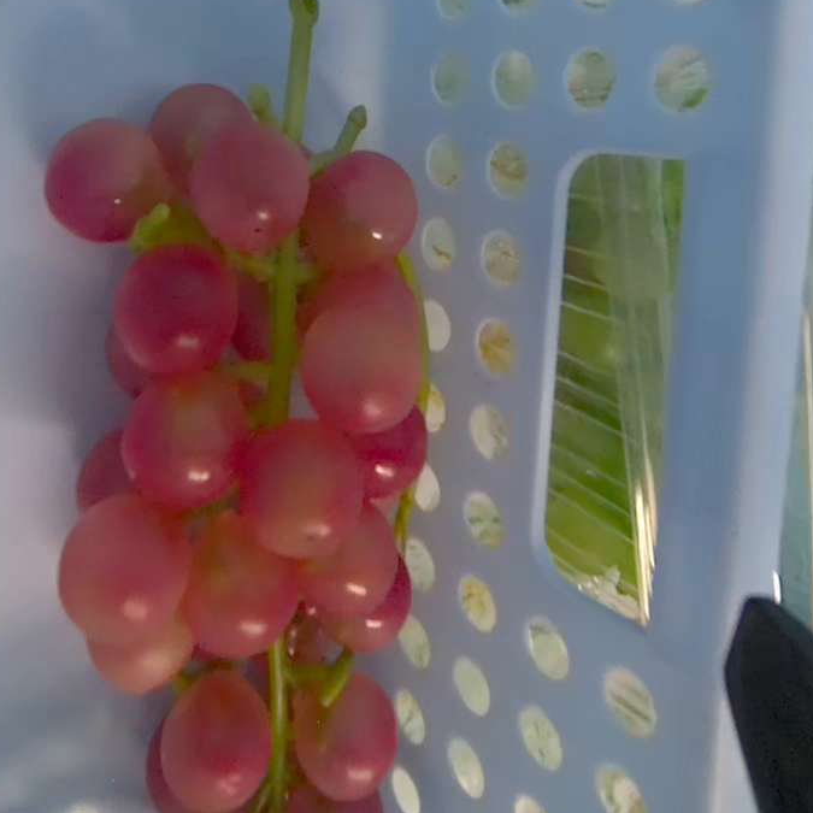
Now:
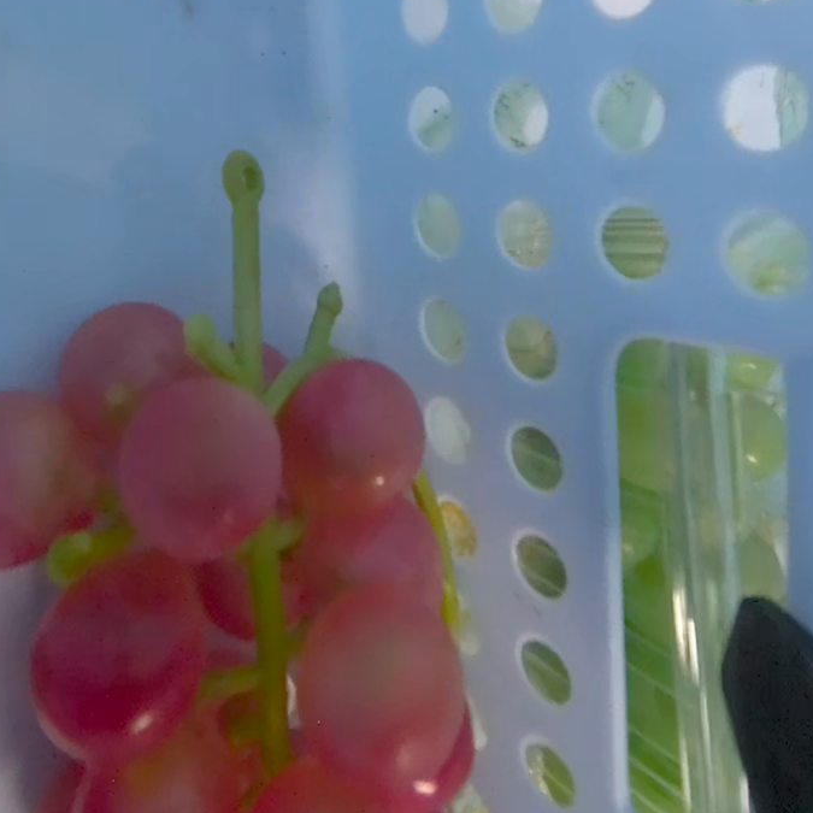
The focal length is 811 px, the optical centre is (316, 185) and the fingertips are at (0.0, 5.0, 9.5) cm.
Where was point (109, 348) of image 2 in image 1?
[189, 111]
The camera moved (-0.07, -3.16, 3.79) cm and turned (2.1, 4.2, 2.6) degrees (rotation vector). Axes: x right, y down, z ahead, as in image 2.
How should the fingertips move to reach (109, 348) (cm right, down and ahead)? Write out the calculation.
Same point in image 1: (189, 111)
Lens distortion: small, but non-square pixels can throw off triangulation
Estimated depth ≈ 10.3 cm
Right of the camera ≈ -2.7 cm
Down from the camera ≈ 1.9 cm
From the fingertips = (right, down, depth) − fingertips = (-2.7, 1.9, 10.3) − (0.0, 5.0, 9.5) = (-2.7, -3.1, 0.8) cm
Between the fingers? no
